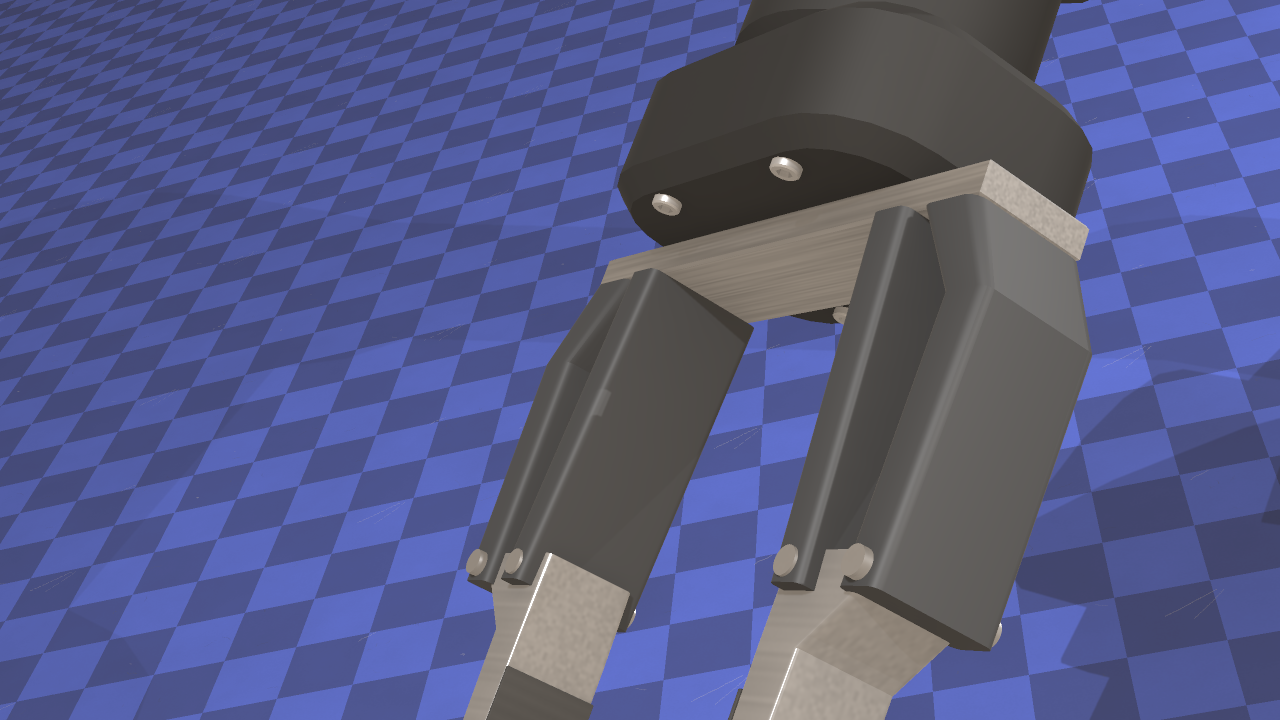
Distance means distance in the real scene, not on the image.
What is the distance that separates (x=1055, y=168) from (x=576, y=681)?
11.6cm

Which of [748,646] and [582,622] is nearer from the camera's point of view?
[582,622]

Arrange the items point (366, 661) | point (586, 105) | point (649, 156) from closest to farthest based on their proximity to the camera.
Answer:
point (649, 156) → point (366, 661) → point (586, 105)

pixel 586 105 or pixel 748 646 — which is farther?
pixel 586 105

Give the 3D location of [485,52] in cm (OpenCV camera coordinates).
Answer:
(-11.7, -23.3, 145.0)

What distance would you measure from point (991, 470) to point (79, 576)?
756 millimetres

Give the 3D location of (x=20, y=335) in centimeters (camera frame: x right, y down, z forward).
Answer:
(-39.9, -1.6, 123.0)

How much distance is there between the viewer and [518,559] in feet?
1.056

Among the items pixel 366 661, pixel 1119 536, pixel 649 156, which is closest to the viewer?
pixel 649 156

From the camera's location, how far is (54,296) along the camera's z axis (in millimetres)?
1273

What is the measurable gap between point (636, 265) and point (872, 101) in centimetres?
7.7

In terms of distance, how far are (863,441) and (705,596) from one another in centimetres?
50.7

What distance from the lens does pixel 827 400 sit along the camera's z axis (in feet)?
0.877

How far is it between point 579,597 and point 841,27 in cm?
10.6

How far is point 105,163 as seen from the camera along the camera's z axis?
4.897 ft

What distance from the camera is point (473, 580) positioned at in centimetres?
33.7

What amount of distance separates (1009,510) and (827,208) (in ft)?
0.214

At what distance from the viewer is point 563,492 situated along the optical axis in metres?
0.324

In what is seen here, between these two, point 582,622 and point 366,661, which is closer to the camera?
point 582,622

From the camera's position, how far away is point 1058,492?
75.3cm

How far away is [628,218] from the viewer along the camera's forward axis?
1.105m

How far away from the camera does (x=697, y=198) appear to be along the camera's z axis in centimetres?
31.4

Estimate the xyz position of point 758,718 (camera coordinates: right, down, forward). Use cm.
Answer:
(1.6, 4.7, 25.1)
